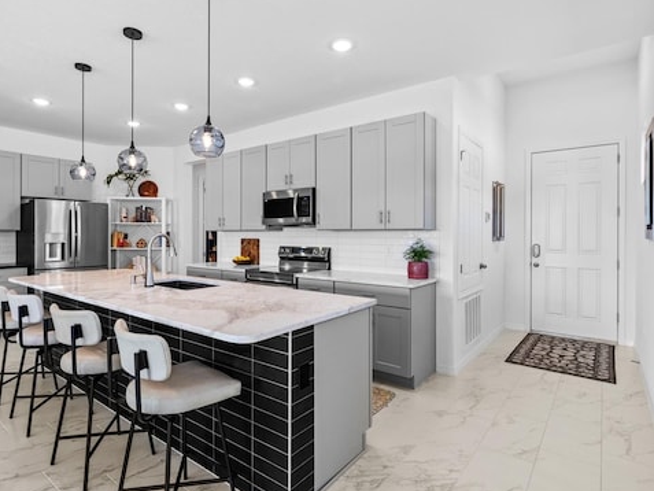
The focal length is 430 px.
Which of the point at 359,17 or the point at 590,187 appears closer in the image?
the point at 359,17

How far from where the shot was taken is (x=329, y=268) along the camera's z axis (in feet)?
16.2

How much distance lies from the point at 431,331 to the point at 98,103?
13.8 feet

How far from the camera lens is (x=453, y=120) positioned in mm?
3976

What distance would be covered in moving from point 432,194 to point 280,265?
217cm

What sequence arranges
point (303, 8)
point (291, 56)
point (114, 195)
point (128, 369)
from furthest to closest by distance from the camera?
1. point (114, 195)
2. point (291, 56)
3. point (303, 8)
4. point (128, 369)

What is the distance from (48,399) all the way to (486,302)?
4.33 meters

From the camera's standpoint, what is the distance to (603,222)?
515 centimetres

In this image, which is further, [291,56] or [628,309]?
[628,309]

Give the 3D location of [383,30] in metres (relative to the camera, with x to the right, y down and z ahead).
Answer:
(0.40, -1.53, 3.06)

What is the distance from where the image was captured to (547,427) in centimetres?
300

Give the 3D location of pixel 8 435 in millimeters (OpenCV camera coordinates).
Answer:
(-2094, 1249, 2714)

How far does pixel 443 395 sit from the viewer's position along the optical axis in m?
3.52

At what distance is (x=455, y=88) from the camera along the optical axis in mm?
3998

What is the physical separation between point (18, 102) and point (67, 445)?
12.3 feet

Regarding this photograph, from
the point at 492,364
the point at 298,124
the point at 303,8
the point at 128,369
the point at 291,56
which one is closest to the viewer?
the point at 128,369

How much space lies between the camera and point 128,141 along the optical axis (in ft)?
21.1

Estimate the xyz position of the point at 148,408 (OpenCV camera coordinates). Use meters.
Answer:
(-0.77, 0.70, 1.81)

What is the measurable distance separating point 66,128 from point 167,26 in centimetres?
351

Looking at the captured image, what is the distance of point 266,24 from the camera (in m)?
2.91

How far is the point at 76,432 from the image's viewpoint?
2.77 m

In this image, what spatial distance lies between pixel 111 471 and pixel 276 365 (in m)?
1.24

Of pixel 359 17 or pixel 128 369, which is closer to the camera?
pixel 128 369
